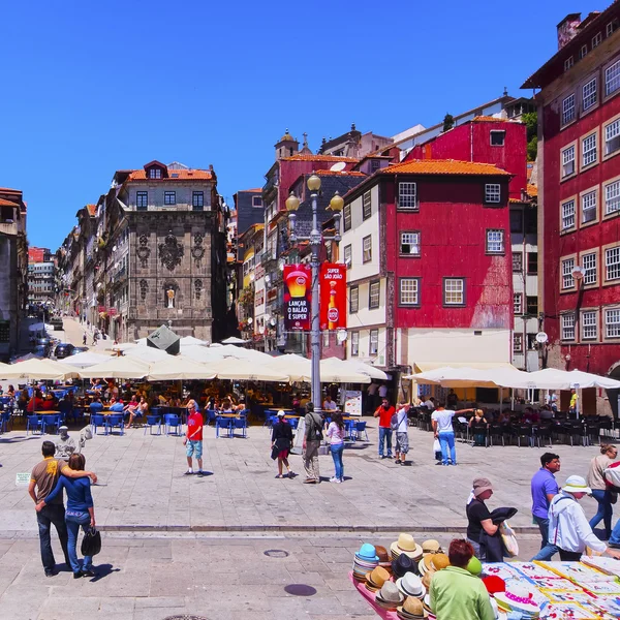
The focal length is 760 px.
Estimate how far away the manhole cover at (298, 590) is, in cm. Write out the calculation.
Opposite edges: (284, 589), (316, 591)
Real span ≈ 39.4 cm
Span in pixels = √((316 − 284)² + (591 − 589)²) = 32 px
Distance from the camera = focal length × real span ÷ span in pixels = 760 × 39.4 ÷ 32 = 935.8 cm
